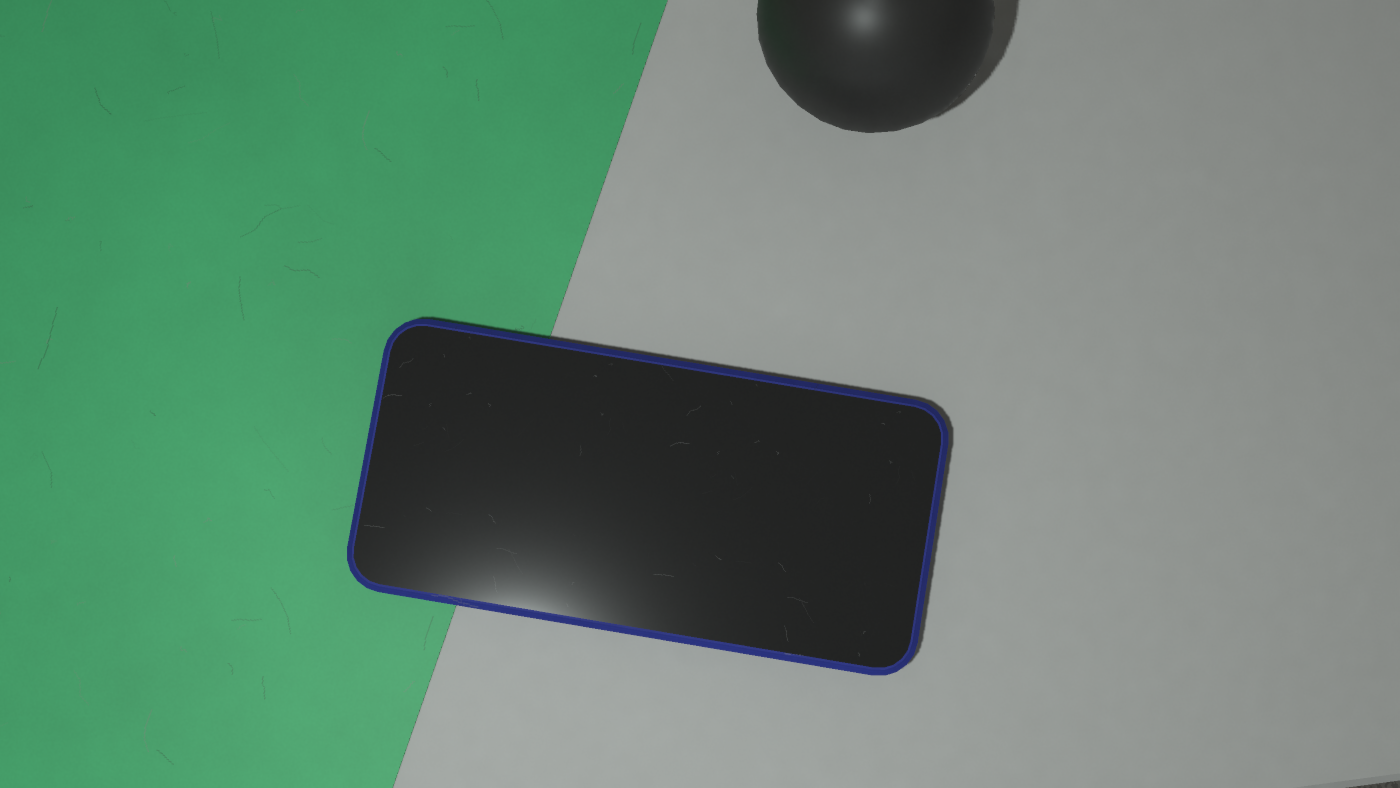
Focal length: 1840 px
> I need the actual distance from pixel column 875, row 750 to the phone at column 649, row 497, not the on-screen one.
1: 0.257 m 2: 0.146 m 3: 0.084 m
3
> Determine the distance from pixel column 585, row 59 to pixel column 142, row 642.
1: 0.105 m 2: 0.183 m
2
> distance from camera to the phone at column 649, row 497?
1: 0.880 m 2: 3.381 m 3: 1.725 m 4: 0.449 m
4
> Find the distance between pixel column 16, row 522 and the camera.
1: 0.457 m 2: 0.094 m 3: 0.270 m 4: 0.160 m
1
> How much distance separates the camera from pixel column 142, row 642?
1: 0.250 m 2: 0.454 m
2
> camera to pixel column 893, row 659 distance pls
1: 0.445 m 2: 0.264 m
1
